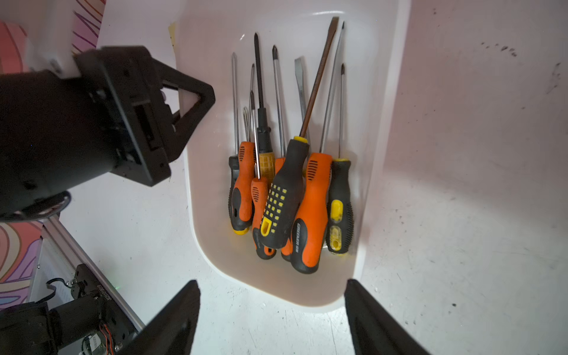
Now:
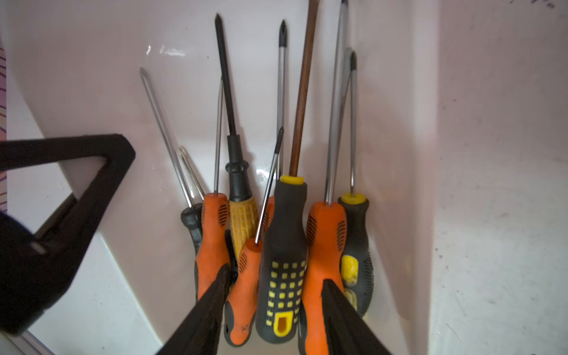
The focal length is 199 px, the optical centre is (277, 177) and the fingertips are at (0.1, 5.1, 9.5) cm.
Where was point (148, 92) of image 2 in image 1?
[233, 68]
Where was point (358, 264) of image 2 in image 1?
[342, 206]
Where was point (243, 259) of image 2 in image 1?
[257, 192]
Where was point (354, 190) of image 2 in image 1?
[341, 154]
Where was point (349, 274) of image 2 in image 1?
[336, 214]
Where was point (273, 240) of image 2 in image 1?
[280, 174]
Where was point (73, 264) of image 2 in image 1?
[181, 147]
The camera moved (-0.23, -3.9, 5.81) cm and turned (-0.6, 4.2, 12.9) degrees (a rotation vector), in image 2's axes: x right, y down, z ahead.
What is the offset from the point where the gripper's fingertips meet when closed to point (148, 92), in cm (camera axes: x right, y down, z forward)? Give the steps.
In image 1: (233, 68)
Lens distortion: small, but non-square pixels can throw off triangulation
Depth by eye ≈ 14.0 cm
Right of the camera ≈ -9.1 cm
Down from the camera ≈ -5.6 cm
Offset = (right, down, depth) - fingertips = (-9.1, -5.6, 14.0) - (0.1, 5.1, 9.5) = (-9.2, -10.7, 4.5) cm
Between the fingers? no
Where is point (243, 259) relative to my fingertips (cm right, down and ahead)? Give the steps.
In image 1: (257, 192)
Lens distortion: small, but non-square pixels can throw off triangulation
Depth by eye ≈ 14.1 cm
Right of the camera ≈ -2.4 cm
Down from the camera ≈ 5.4 cm
Offset = (right, down, depth) - fingertips = (-2.4, 5.4, 14.1) - (0.1, 5.1, 9.5) = (-2.5, 0.3, 4.6) cm
Between the fingers? no
